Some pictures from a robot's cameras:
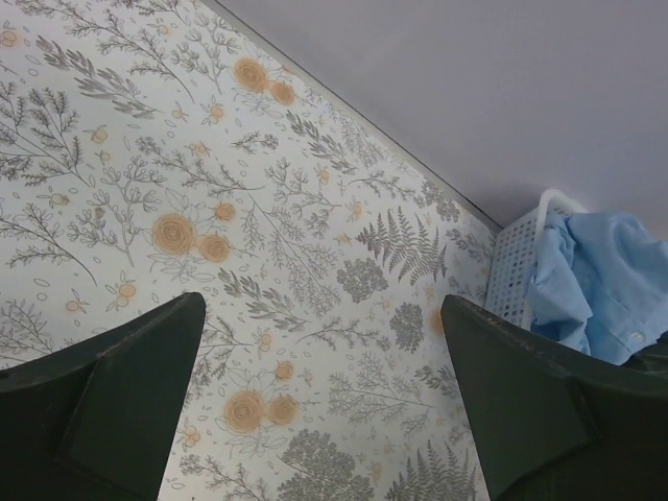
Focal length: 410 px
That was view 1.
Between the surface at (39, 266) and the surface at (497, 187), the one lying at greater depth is the surface at (497, 187).
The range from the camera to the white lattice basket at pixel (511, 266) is 564 millimeters.
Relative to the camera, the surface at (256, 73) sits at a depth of 457 millimeters.
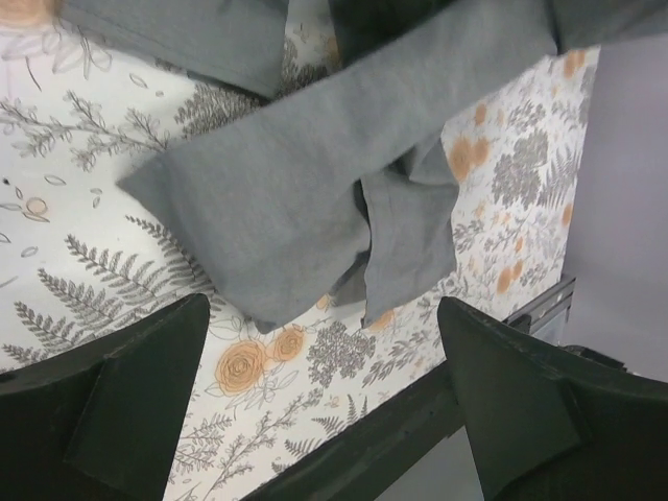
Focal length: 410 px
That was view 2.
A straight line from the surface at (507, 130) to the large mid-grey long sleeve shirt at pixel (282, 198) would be 354 millimeters long.
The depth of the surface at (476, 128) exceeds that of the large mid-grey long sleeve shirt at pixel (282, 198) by 195 millimeters.
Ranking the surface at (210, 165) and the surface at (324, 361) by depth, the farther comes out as the surface at (324, 361).
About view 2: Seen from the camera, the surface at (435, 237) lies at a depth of 360 millimeters.
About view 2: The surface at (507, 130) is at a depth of 468 millimeters.
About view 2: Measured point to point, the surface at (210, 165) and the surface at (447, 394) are 434 millimeters apart.
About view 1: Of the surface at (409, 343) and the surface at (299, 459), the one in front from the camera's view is the surface at (299, 459).
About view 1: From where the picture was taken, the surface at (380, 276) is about 507 millimeters away.
